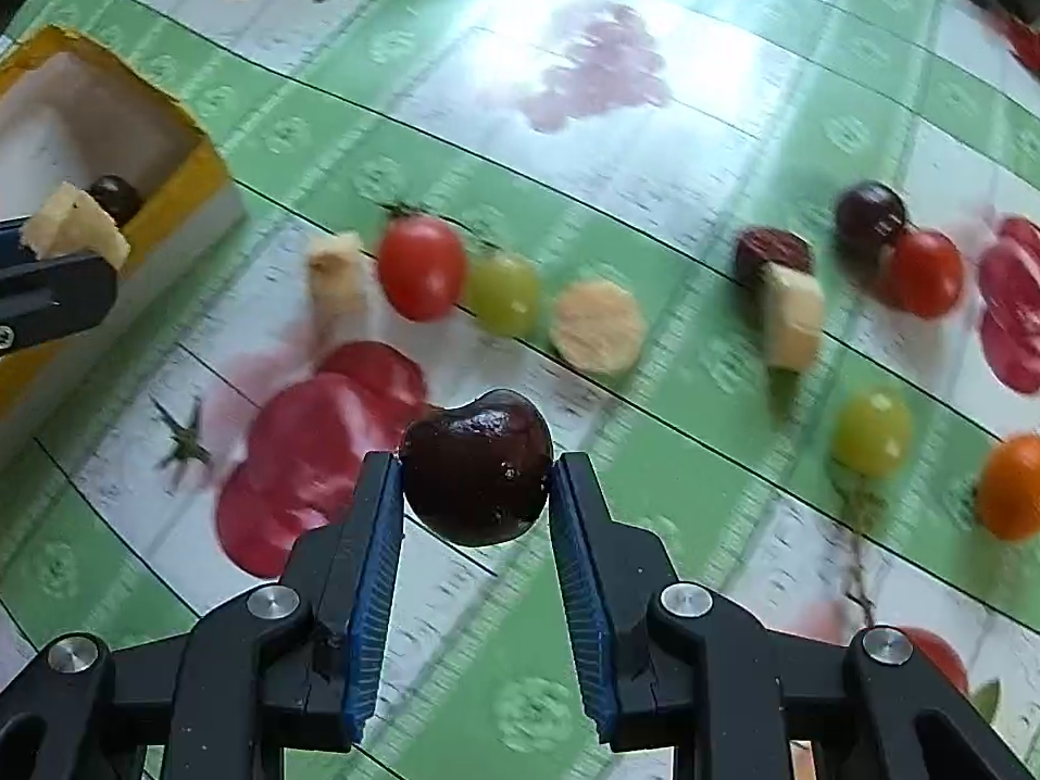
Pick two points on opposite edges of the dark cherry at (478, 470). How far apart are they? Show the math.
True span ≈ 2.7 cm
Edges: (460, 406), (500, 544)
Apparent span = √((500 - 460)² + (544 - 406)²) = 144 px
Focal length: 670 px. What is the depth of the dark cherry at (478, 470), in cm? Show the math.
Distance = focal length · true span / apparent span = 670 · 2.7 / 144 = 12.6 cm
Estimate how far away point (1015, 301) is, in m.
0.20
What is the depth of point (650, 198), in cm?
24.2
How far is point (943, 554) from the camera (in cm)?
16.8
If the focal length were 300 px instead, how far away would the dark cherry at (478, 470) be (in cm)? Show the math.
Distance = focal length · true span / apparent span = 300 · 2.7 / 144 = 5.6 cm
